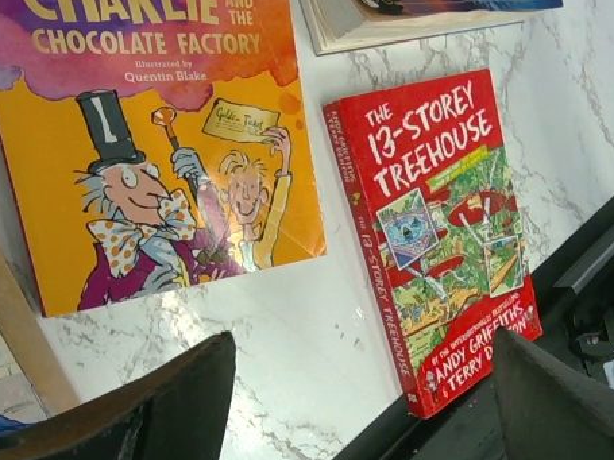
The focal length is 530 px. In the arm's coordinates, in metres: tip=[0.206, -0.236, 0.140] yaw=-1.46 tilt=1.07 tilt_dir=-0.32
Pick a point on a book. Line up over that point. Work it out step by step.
Book: pixel (419, 147)
Going straight down, the gripper lands at: (197, 328)
Error right in the image ≈ 0.127 m
Error up in the image ≈ 0.106 m
Image right, in the arm's axes = (cos(yaw), sin(yaw)) = (cos(-1.46), sin(-1.46)) = (0.111, -0.994)
Image up, in the arm's axes = (-sin(yaw), cos(yaw)) = (0.994, 0.111)
Move = error right × image right + error up × image up = 0.127 × (0.111, -0.994) + 0.106 × (0.994, 0.111) = (0.119, -0.114) m
Goal = tip + move = (0.206, -0.236) + (0.119, -0.114) = (0.325, -0.350) m
Length of the move = √(0.119² + (-0.114)²) = 0.165 m
Lined up before the move (within 0.02 m)? 0.165 ≥ 0.02, so no
